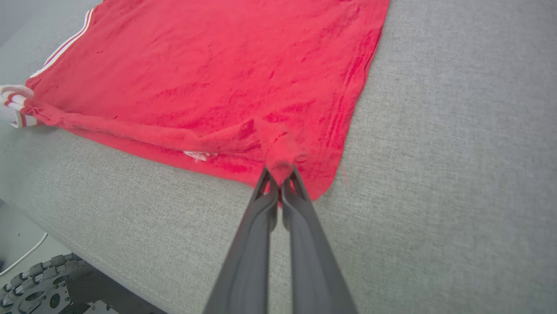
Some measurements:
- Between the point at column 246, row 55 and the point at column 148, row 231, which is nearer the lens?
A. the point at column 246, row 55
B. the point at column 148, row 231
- B
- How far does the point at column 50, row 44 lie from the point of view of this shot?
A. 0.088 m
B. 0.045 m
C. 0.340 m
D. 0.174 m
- C
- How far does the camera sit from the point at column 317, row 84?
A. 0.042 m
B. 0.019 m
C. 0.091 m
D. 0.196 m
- D
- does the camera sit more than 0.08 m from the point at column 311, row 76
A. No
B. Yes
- B
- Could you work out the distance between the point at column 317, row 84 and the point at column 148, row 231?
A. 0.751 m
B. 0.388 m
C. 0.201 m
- C
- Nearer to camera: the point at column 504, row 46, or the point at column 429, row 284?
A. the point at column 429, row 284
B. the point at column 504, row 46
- A
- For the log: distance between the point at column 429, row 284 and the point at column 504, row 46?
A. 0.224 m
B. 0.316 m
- A
